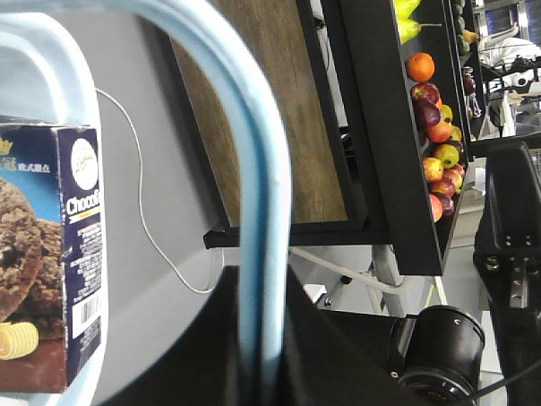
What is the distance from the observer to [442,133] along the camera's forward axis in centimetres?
140.0

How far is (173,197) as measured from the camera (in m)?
1.44

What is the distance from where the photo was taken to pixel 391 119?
3.371 feet

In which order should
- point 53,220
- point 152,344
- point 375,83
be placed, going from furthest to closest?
point 152,344 → point 375,83 → point 53,220

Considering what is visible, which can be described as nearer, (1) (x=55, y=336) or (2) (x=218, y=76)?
(2) (x=218, y=76)

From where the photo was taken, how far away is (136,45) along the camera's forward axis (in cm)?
133.3

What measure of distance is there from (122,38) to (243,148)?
1372 mm

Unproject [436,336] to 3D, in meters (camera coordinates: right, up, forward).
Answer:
(0.151, -0.121, 0.417)

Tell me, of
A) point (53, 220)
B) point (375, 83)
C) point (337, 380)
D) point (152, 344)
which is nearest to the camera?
point (337, 380)

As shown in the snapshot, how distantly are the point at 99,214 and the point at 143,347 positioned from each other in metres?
1.20

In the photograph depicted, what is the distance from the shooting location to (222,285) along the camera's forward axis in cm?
10.3

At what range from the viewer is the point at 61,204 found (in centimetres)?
19.7

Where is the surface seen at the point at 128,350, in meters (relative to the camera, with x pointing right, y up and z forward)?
(-0.401, -0.417, 1.268)

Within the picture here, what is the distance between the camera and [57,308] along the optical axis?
0.20m

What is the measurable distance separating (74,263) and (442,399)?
313mm

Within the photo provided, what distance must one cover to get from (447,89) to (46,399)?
1.63 m

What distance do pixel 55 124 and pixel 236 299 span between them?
0.500 ft

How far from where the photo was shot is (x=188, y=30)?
0.242 feet

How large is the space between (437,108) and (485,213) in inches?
40.19

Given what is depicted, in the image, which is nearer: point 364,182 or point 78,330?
point 78,330

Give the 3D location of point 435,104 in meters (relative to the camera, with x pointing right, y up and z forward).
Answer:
(0.479, 0.287, 1.297)

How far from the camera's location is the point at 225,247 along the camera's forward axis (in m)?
1.68

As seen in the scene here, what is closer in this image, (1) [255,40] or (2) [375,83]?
(2) [375,83]
